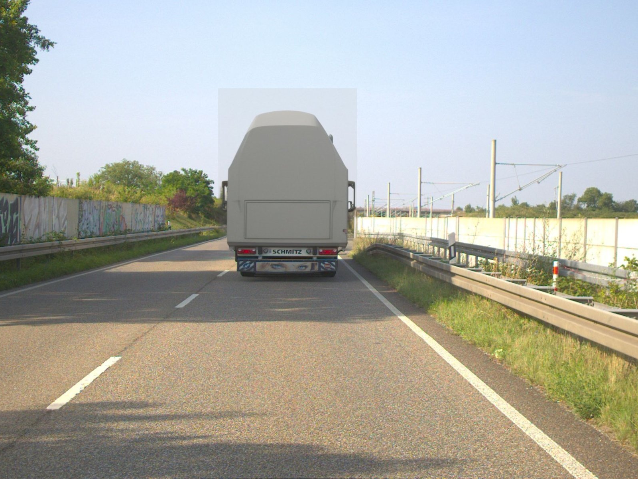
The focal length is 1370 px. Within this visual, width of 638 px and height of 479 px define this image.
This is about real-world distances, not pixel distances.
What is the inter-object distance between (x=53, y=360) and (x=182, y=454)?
5.76 meters

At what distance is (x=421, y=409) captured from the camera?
10.8 m

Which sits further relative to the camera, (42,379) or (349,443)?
(42,379)

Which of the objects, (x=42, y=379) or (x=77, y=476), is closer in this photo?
(x=77, y=476)

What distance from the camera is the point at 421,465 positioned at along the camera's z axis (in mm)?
8360

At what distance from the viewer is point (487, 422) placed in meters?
10.2

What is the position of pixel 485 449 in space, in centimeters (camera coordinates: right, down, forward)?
(108, 135, 888)

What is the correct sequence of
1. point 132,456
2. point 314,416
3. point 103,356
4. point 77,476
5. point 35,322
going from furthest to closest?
1. point 35,322
2. point 103,356
3. point 314,416
4. point 132,456
5. point 77,476

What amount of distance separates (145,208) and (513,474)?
68.0 m

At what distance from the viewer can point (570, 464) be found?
837 cm

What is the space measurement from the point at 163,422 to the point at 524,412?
2.82 m

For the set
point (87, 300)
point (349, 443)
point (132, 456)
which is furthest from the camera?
point (87, 300)

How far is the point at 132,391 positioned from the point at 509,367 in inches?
165

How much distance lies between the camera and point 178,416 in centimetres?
1025

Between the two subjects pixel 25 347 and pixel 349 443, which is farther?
pixel 25 347

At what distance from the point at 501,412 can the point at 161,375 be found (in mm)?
3689

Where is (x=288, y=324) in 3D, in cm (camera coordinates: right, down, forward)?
(-42, 117, 1903)

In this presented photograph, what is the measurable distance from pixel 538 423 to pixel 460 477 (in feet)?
7.30

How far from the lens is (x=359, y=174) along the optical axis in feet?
101

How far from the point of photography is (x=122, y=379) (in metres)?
12.4

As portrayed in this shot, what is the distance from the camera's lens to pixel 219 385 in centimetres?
1212

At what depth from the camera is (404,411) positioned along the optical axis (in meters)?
10.8

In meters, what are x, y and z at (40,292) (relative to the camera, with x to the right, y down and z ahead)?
(-5.34, 1.00, 26.10)
